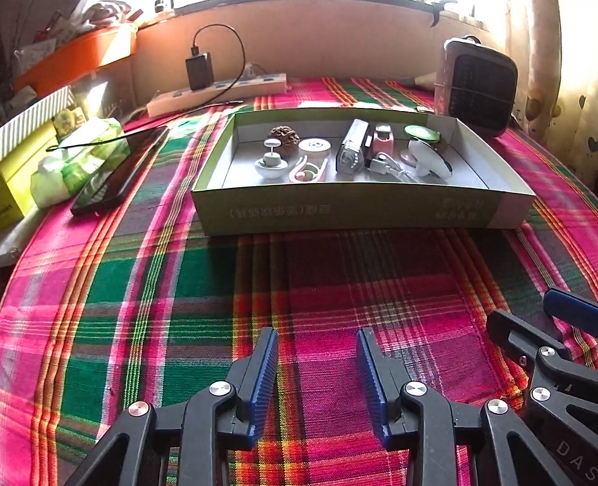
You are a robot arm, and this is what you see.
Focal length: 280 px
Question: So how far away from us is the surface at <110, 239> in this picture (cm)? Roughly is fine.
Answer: 19 cm

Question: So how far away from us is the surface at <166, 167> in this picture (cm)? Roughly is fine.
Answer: 26 cm

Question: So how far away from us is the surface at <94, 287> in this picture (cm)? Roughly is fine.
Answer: 16 cm

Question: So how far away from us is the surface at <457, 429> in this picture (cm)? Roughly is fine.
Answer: 6 cm

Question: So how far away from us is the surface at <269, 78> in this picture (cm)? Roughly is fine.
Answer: 42 cm

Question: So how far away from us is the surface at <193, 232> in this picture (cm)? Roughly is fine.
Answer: 18 cm

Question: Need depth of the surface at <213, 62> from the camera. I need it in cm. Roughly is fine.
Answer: 50 cm

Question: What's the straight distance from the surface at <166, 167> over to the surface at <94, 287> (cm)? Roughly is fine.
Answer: 15 cm

